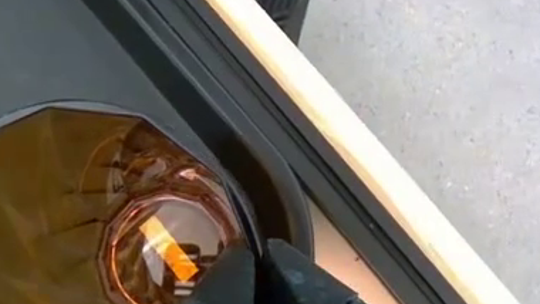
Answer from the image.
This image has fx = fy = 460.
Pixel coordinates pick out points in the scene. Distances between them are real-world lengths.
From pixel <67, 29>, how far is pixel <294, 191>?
I'd say 14.7 cm.
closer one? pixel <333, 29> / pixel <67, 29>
Closer: pixel <67, 29>
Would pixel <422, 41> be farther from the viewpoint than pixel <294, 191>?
yep
